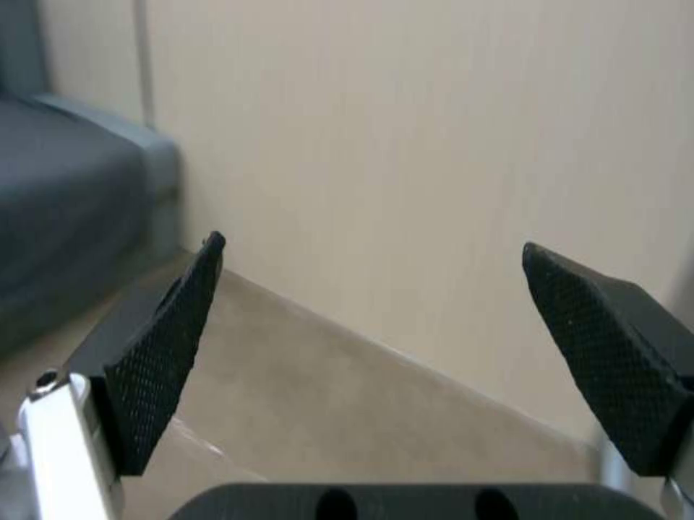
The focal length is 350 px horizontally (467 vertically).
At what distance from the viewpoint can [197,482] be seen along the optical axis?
628 mm

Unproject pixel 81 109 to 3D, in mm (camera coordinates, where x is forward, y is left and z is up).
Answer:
(1087, 829, 357)

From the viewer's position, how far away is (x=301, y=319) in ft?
3.29

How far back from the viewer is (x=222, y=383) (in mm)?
800

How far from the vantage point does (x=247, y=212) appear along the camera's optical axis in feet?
3.36

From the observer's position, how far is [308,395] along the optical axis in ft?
2.65

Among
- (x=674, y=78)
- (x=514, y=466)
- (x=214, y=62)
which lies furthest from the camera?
(x=214, y=62)

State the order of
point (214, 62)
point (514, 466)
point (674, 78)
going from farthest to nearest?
1. point (214, 62)
2. point (514, 466)
3. point (674, 78)

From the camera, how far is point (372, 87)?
30.98 inches

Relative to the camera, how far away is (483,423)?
81.8cm

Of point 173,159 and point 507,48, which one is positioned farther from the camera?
point 173,159

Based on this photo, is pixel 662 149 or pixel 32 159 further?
pixel 32 159

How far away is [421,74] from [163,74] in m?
0.75

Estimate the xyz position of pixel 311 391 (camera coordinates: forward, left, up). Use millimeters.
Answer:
(817, 86, -224)

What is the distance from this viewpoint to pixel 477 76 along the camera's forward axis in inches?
27.55

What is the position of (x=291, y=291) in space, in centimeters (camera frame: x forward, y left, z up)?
(103.6, 16.6, -6.4)

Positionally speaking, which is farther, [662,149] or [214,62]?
[214,62]

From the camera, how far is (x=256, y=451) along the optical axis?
0.69 meters

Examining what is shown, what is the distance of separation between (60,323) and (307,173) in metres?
0.66

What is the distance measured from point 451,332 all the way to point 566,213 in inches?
12.57

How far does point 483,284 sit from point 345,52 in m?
0.50

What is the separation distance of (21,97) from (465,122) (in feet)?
4.36

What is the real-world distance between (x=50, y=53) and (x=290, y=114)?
928 mm
